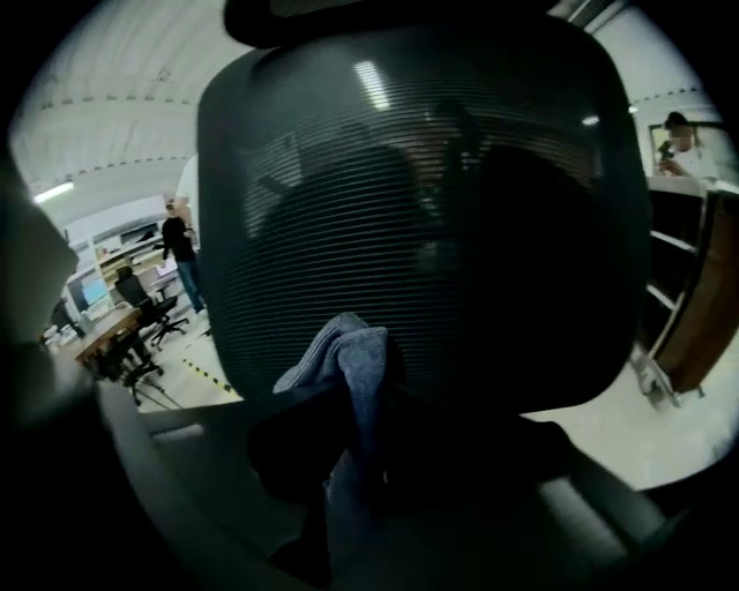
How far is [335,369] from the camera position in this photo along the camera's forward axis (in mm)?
96

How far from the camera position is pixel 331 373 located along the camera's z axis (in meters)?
0.096
